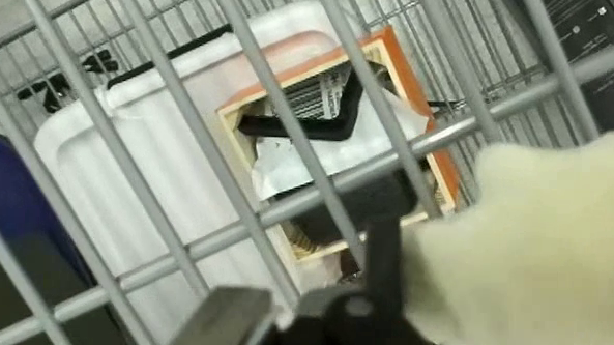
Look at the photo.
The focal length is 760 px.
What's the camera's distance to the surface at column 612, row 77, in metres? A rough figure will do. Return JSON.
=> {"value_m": 0.61}
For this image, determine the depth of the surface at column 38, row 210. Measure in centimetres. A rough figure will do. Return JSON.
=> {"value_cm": 65}
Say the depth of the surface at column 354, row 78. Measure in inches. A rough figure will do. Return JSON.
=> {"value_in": 22}
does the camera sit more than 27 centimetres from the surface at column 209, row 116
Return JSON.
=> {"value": true}
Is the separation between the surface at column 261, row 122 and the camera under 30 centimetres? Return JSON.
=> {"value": false}
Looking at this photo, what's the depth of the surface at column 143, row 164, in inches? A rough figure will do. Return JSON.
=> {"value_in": 25}
